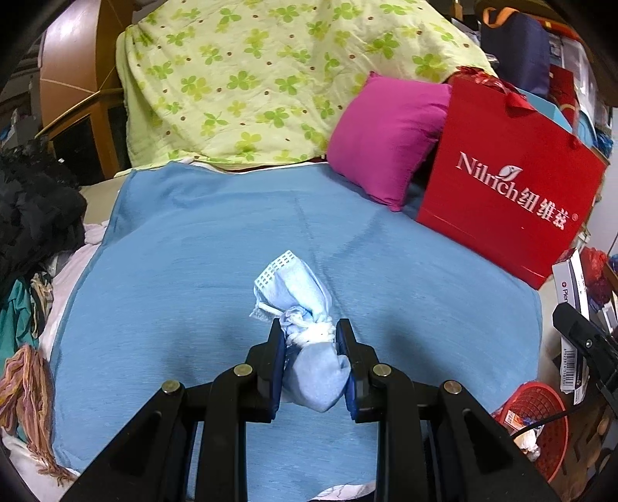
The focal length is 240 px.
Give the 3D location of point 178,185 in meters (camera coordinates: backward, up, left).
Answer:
(-0.565, 0.222, 0.361)

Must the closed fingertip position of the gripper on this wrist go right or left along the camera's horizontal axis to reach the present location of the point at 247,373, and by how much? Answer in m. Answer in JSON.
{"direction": "left", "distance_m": 0.021}

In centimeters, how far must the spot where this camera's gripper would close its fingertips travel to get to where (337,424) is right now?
15.0

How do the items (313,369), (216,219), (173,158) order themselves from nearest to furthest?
(313,369) < (216,219) < (173,158)

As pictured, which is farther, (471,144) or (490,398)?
(471,144)

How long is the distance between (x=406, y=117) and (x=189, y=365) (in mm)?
610

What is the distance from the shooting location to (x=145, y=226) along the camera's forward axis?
488mm

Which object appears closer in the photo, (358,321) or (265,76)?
(358,321)

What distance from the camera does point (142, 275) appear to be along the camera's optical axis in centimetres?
36.0

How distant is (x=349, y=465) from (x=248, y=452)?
102 millimetres

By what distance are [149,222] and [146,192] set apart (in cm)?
11.1

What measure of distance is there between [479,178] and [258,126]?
0.786 meters

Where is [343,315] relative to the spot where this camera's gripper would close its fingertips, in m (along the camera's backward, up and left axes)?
(-0.168, -0.029, -0.045)

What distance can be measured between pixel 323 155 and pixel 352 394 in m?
0.922

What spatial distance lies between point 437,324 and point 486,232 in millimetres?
233

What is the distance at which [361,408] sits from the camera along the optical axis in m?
0.066

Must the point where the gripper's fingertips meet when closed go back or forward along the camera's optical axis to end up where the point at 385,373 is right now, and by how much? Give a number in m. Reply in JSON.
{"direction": "back", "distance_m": 0.056}

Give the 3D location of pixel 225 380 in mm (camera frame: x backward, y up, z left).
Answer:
(-70, -39, 28)

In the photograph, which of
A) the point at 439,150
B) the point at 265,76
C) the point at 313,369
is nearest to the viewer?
the point at 313,369

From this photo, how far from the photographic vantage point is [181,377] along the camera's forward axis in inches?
9.28

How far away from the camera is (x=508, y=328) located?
0.914 feet

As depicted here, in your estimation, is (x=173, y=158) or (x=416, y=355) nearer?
(x=416, y=355)

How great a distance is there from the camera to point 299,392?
0.090 m

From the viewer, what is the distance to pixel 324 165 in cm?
75.4

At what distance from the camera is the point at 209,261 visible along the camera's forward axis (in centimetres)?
38.8

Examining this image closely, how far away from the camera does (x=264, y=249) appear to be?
0.403 metres

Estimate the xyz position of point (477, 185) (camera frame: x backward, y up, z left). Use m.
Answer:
(-0.325, 0.143, -0.302)
